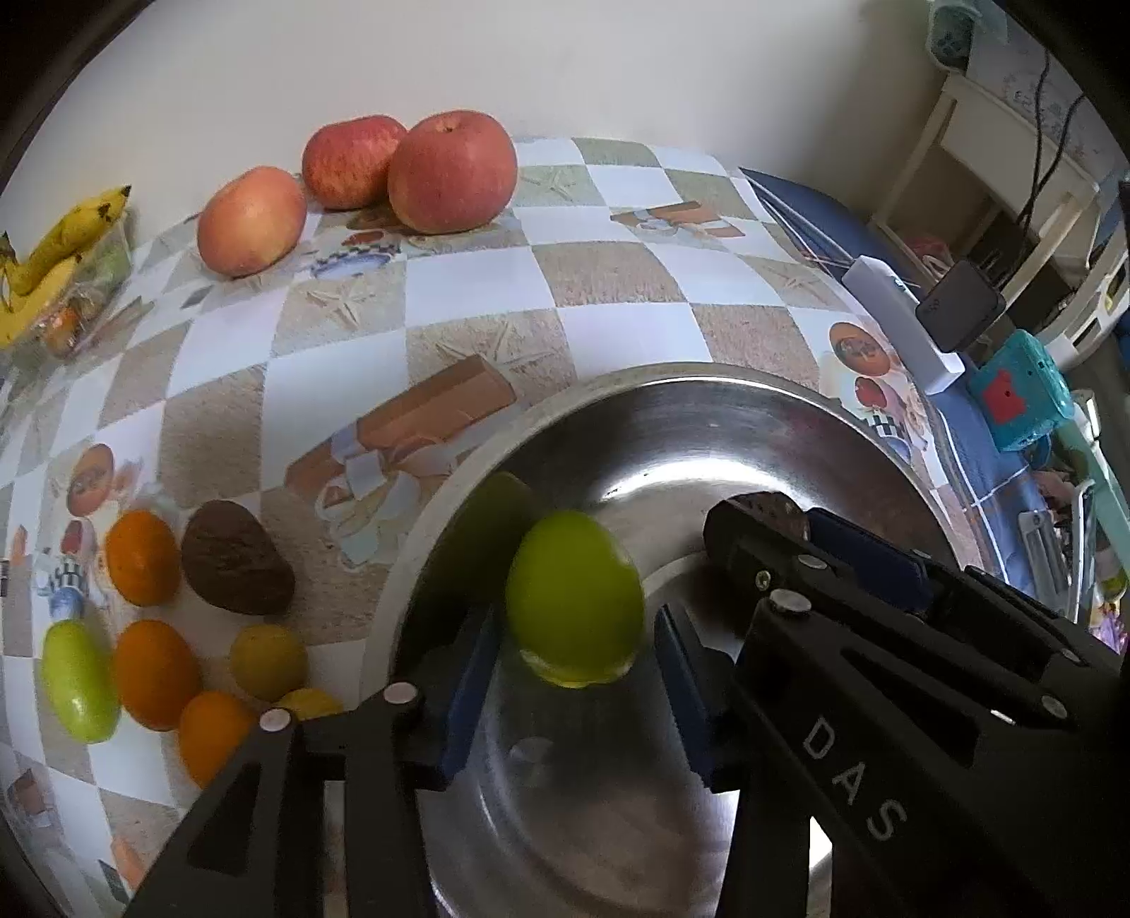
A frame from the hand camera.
Question: In this image, is the green fruit @ (574, 597) narrower than 84mm?
Answer: Yes.

Question: I want to know how far the green fruit @ (574, 597) is from the camera. A rough figure will do.
Answer: Approximately 106mm.

